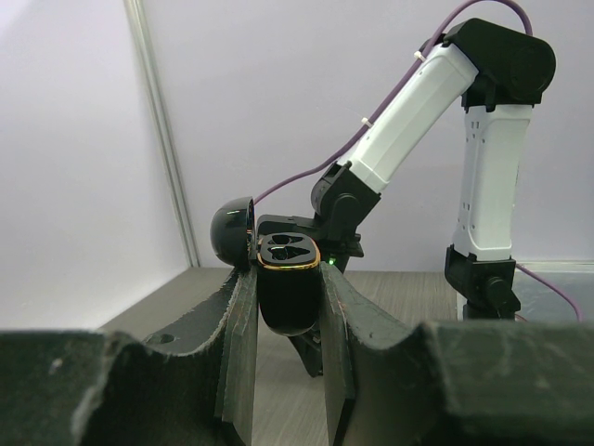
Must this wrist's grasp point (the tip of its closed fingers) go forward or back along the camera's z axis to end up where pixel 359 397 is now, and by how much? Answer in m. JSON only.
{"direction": "back", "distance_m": 0.095}

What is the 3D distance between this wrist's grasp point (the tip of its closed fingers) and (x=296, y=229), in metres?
0.277

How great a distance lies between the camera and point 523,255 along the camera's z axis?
2.524ft

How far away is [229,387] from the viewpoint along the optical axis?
7.6 cm

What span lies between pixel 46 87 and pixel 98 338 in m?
0.884

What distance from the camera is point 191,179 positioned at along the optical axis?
3.352ft

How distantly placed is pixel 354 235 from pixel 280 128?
0.520 metres

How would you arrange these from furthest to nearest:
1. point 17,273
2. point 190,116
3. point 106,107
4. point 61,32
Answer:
point 190,116 → point 106,107 → point 61,32 → point 17,273

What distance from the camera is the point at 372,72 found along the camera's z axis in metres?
0.769

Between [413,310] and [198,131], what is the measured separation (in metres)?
0.697

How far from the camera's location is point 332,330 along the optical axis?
0.293 ft

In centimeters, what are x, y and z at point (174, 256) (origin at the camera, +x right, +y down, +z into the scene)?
(-35.4, 9.1, 103.9)

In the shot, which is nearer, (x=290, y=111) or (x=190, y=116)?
(x=290, y=111)

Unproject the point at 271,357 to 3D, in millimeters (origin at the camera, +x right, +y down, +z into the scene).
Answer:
(-42, 210, 579)

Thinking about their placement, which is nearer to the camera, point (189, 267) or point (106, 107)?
point (106, 107)

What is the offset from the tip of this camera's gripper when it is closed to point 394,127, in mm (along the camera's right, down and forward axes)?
(111, -126, 254)

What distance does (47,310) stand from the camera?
2.323ft

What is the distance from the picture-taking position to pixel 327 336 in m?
0.102

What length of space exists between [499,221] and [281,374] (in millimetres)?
365

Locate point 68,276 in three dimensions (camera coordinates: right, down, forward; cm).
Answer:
(-47.8, 10.7, 75.1)

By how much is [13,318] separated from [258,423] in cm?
51.5

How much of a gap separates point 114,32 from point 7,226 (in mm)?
518

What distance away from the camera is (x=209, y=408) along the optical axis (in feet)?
0.198

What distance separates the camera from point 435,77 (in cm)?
38.7

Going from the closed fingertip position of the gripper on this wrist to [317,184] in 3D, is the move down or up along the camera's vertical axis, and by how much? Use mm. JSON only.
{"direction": "up", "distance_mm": 68}

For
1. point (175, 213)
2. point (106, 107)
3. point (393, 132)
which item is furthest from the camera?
point (175, 213)

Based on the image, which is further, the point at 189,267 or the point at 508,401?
the point at 189,267
